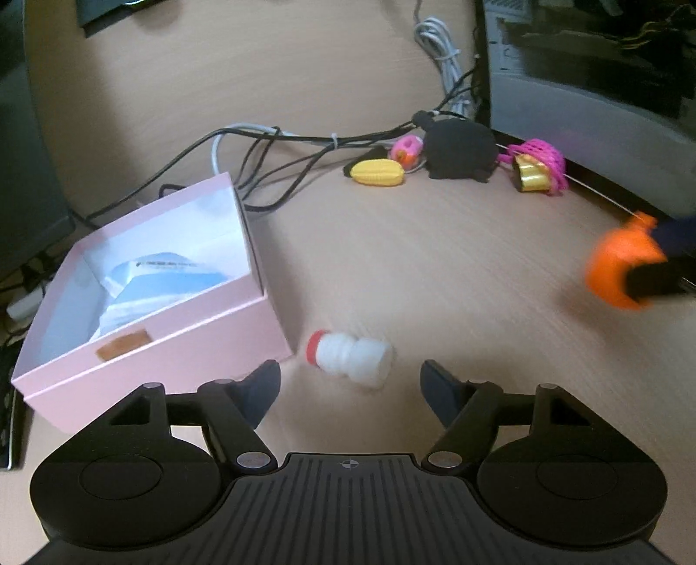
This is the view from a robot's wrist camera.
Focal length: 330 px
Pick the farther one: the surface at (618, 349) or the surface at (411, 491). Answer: the surface at (618, 349)
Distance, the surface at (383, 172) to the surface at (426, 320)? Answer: approx. 21.7 cm
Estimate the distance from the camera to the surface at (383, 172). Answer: approx. 35.9 cm
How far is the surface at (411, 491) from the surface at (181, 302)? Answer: approx. 13.9 cm
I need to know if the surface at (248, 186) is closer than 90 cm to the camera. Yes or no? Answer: yes
